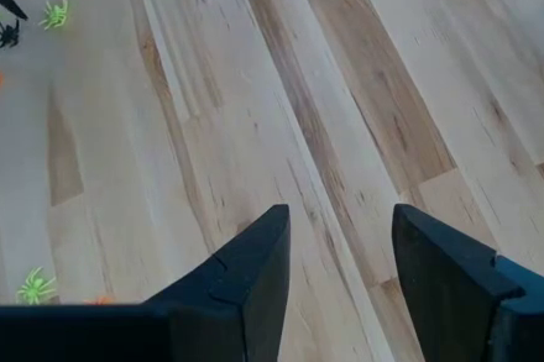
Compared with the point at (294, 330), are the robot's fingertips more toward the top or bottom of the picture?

top

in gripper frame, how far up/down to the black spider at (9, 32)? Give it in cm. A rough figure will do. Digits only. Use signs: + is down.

-3

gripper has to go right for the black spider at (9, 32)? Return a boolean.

false

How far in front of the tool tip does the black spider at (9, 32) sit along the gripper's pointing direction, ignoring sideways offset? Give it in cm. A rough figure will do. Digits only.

30

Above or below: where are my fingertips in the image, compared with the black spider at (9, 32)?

below

